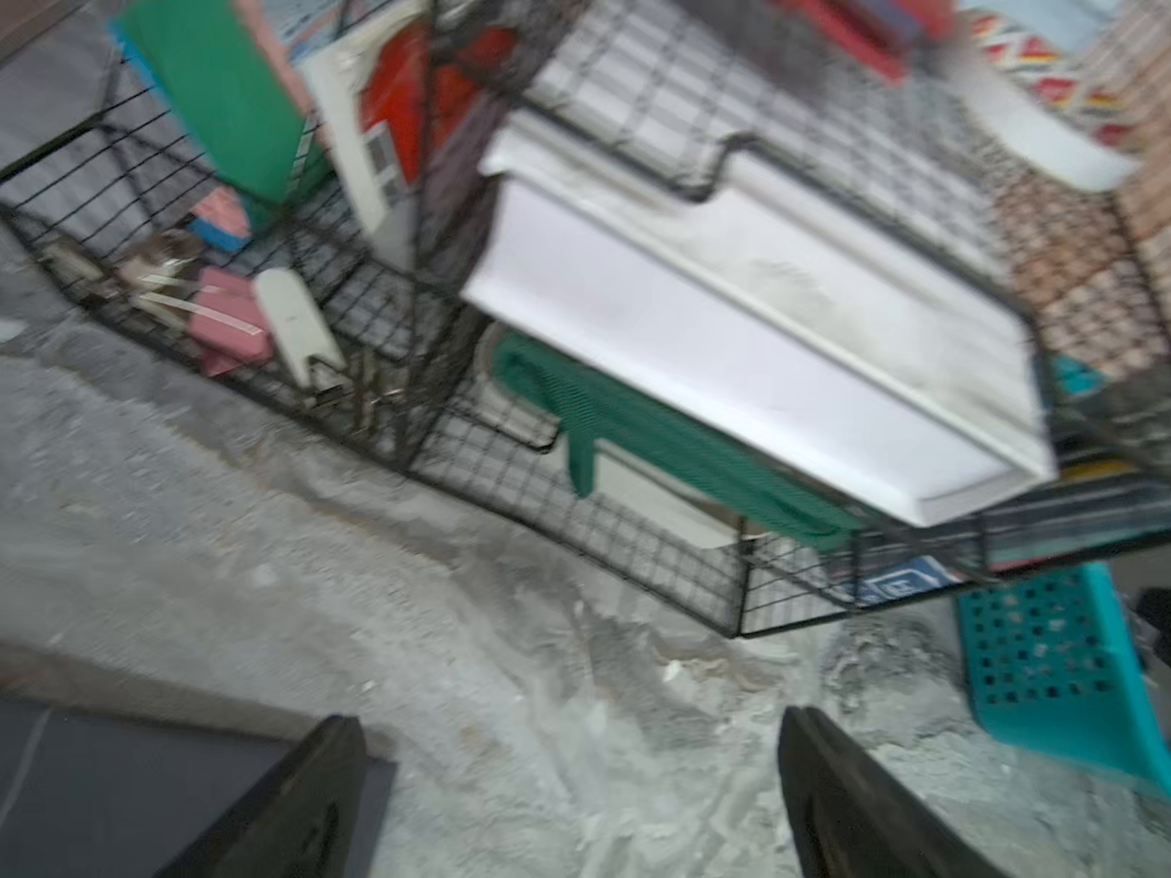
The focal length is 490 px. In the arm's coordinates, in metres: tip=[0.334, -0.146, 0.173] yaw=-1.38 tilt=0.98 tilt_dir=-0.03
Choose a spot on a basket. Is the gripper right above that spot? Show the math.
Basket: at (1060, 699)
Where the gripper would land: (468, 721)
Gap right in the picture ≈ 0.308 m
Gap up in the picture ≈ 0.007 m
Picture right, in the arm's axes = (cos(yaw), sin(yaw)) = (cos(-1.38), sin(-1.38)) = (0.190, -0.982)
Picture up, in the arm's axes = (-sin(yaw), cos(yaw)) = (0.982, 0.190)
Move = gap right × picture right + gap up × picture up = 0.308 × (0.190, -0.982) + 0.007 × (0.982, 0.190) = (0.065, -0.301) m
Target = tip + move = (0.334, -0.146) + (0.065, -0.301) = (0.399, -0.447) m
Distance to move = √(0.065² + (-0.301)²) = 0.308 m
Lined up (within 0.02 m)? 0.308 ≥ 0.02, so no
